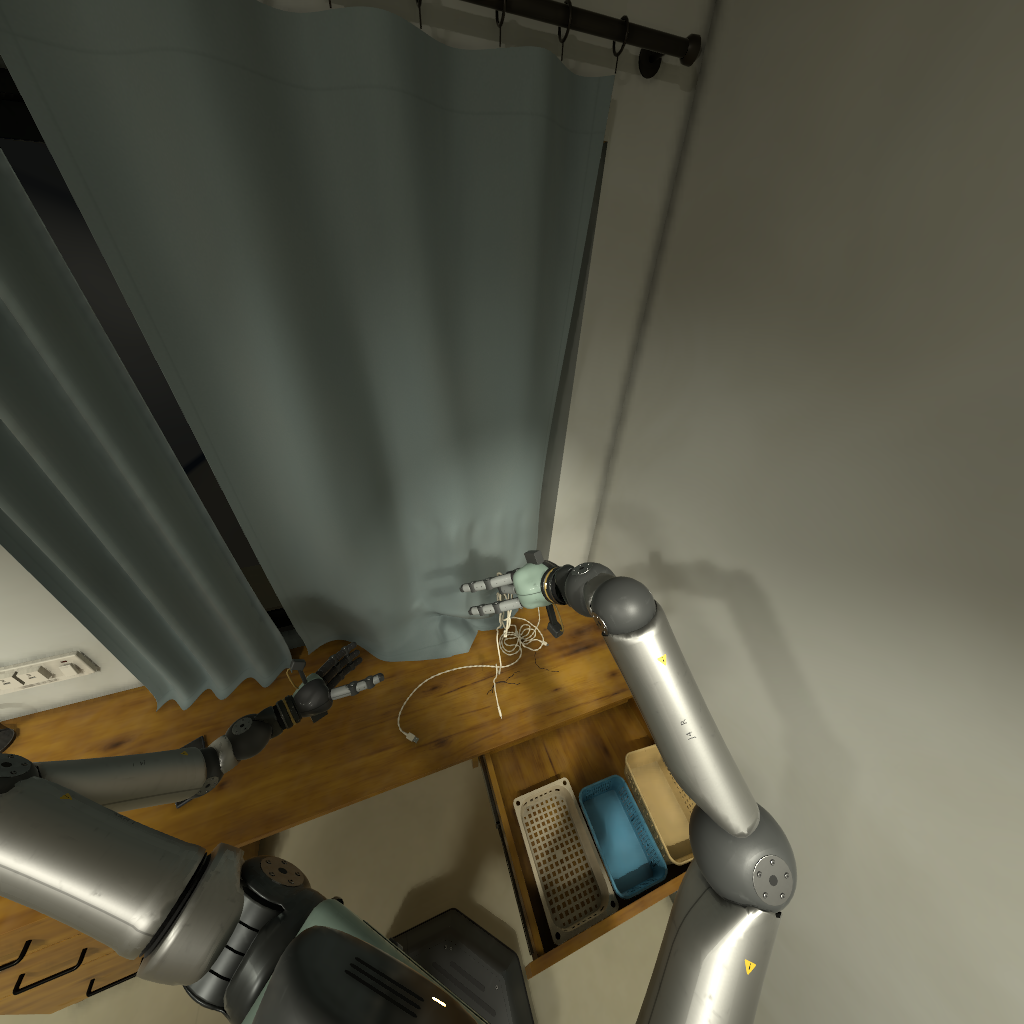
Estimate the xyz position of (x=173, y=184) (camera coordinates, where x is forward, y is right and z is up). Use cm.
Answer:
(53.6, -50.2, 48.6)

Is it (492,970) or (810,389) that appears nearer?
(810,389)

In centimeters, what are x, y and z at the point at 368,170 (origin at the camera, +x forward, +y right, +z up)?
(58.1, -23.1, 55.0)

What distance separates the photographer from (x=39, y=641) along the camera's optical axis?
0.905m

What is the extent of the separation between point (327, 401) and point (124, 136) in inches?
16.38

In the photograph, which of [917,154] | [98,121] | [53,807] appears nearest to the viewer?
[53,807]

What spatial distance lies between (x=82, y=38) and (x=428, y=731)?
1.375 meters

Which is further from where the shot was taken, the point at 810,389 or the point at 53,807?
the point at 810,389

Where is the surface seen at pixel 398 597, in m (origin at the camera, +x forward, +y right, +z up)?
(1.162, -0.365, -0.275)

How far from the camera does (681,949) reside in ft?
1.192

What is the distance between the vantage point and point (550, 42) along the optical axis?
0.619m

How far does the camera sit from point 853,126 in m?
0.515

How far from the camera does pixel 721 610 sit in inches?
34.66

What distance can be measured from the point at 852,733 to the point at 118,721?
1751 mm

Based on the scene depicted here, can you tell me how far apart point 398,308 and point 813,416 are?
0.778m

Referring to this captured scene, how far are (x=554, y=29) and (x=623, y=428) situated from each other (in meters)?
0.803

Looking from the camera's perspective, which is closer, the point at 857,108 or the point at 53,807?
the point at 53,807

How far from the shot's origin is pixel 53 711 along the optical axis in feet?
3.331

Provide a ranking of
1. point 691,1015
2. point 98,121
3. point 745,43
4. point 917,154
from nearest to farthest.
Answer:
point 691,1015 < point 917,154 < point 98,121 < point 745,43

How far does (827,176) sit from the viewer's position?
1.810ft

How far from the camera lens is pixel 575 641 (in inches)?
50.11

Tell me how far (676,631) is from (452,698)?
0.694 m

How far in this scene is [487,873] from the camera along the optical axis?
1.334m
